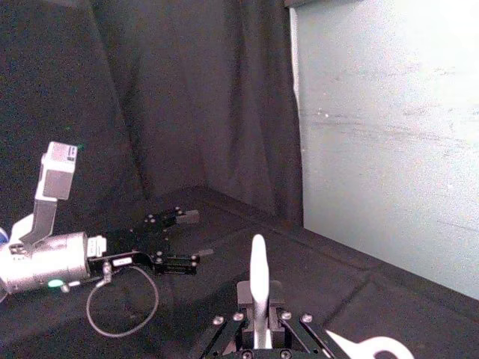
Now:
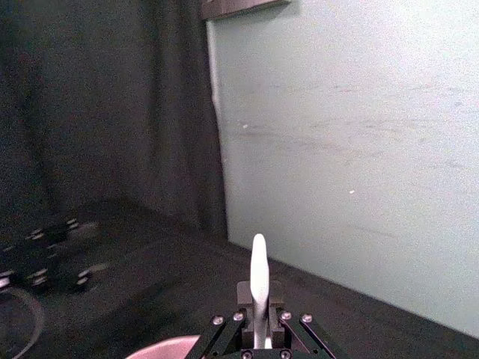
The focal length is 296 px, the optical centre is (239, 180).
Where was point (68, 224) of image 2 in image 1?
[176, 210]
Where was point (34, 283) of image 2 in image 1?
[157, 262]
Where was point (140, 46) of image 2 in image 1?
[223, 40]
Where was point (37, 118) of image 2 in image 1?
[135, 113]
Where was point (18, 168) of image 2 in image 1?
[120, 158]
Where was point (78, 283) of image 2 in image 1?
[191, 265]
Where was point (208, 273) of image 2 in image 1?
[298, 263]
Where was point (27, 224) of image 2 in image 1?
[127, 207]
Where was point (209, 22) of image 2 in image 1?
[291, 9]
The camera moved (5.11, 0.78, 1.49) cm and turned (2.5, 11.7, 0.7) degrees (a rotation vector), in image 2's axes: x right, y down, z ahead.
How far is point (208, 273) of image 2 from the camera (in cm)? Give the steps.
Match in image 1: (298, 263)
Lens distortion: small
With the camera's turn undone = (298, 263) rotated by (-2.5, -11.7, -0.7) degrees = (238, 275)
Shift in x = 238 - 208 = 30 px
Pixels from centre = 238 - 239 = -1 px
Depth = (focal length * move right - pixels from centre * move ahead) / shift = (296 * 5.11 - (-1) * 1.49) / 30 = (1512.56 - (-1.49)) / 30 = 1514.05 / 30 = 50.5 cm
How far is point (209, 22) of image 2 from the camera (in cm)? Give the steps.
Match in image 1: (291, 9)
Lens distortion: small
With the camera's turn undone = (291, 9) rotated by (-2.5, -11.7, -0.7) degrees = (228, 28)
Shift in x = 228 - 209 = 19 px
Pixels from centre = 228 - 239 = -11 px
Depth = (focal length * move right - pixels from centre * move ahead) / shift = (296 * 5.11 - (-11) * 1.49) / 19 = (1512.56 - (-16.39)) / 19 = 1528.95 / 19 = 80.5 cm
